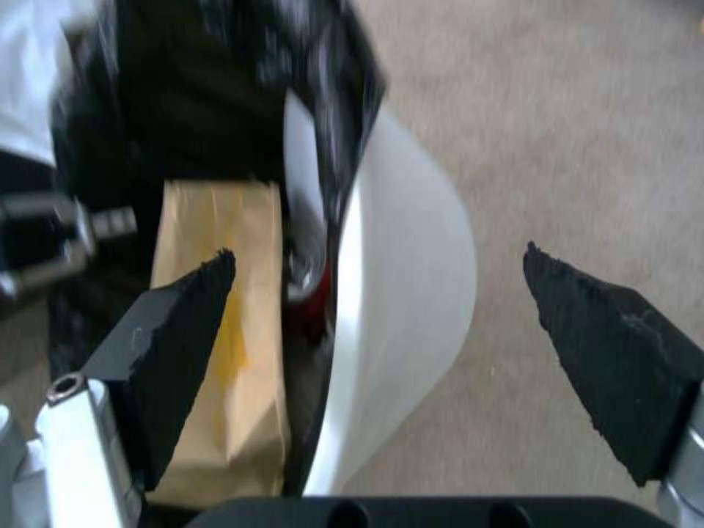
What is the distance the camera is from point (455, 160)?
0.742 meters

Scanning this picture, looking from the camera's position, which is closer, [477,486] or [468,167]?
[477,486]

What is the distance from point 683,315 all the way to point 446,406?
15.07 inches

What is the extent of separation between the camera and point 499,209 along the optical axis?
2.215 feet

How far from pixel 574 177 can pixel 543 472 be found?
1.425ft

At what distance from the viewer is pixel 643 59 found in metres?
0.816

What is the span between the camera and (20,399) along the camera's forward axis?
0.600m

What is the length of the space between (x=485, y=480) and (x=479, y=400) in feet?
0.272

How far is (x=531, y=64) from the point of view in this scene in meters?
0.854

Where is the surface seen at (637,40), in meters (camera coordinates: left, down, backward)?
(-0.677, -0.394, -0.847)

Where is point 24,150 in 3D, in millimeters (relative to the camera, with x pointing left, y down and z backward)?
(384, -97, -416)

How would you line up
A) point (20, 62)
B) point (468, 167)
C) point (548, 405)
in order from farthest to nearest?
point (468, 167)
point (548, 405)
point (20, 62)

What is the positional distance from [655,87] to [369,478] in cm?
85.7

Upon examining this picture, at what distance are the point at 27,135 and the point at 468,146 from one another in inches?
28.22

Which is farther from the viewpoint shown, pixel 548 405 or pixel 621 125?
pixel 621 125

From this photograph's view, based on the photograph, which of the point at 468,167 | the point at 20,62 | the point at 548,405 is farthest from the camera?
the point at 468,167

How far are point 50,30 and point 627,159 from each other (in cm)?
93.0

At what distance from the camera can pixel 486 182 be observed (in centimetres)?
70.7

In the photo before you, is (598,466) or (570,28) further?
(570,28)

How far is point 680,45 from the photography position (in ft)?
2.700

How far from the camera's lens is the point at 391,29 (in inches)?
38.82

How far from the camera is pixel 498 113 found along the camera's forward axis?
0.791 meters

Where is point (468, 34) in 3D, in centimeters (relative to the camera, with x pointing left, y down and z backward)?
(-30.3, -44.8, -93.5)
